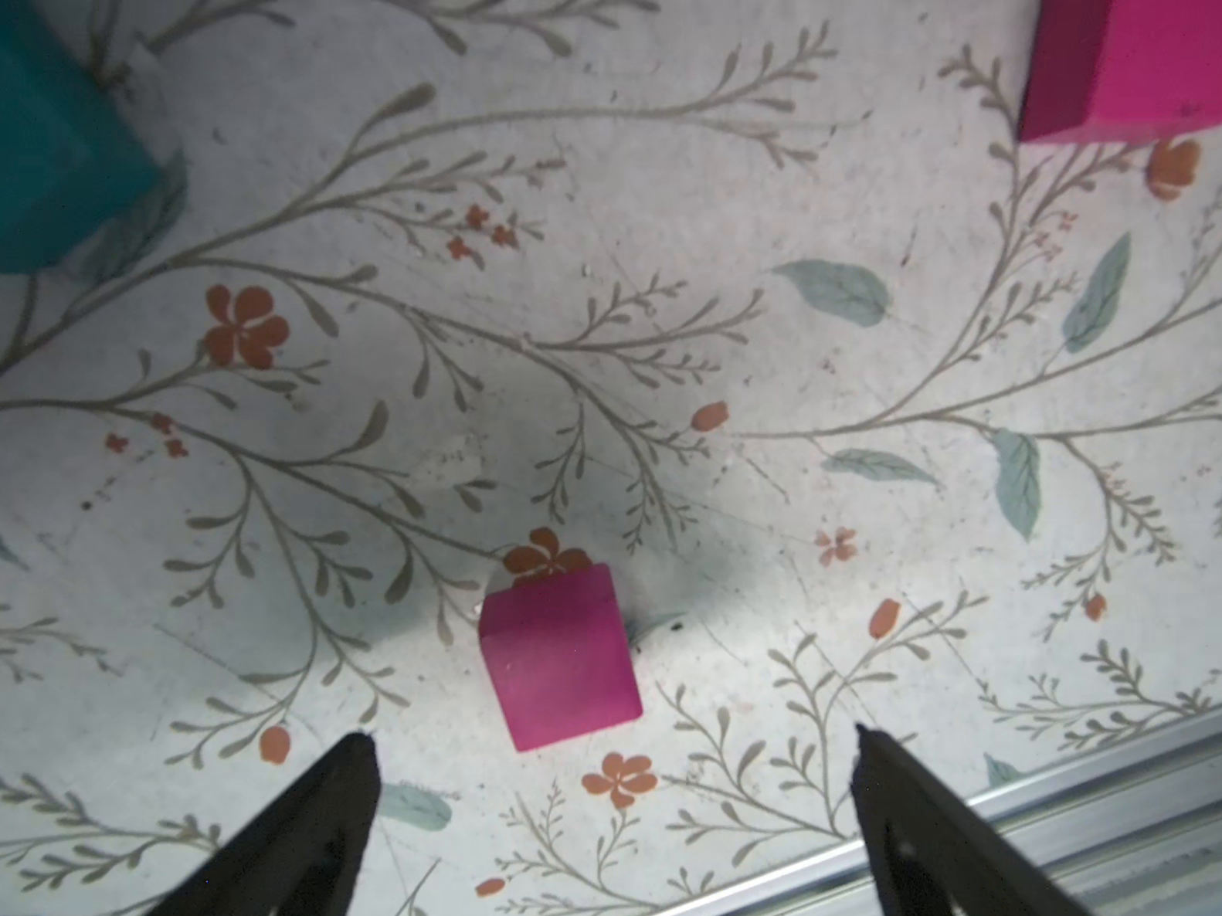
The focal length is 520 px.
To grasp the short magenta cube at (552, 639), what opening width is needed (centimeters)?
About 2.9 centimeters.
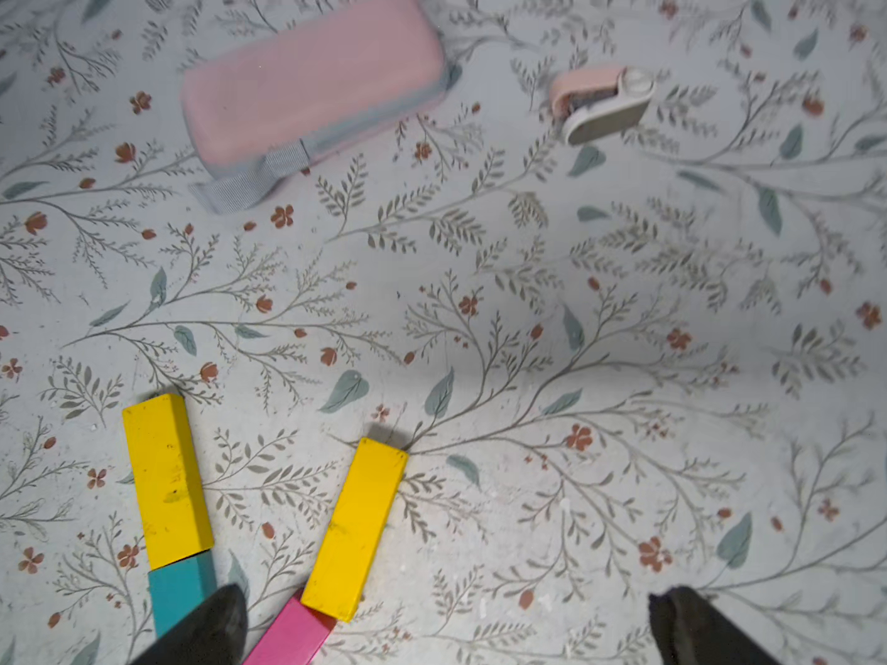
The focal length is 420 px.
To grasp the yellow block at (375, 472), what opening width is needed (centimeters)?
About 2.9 centimeters.
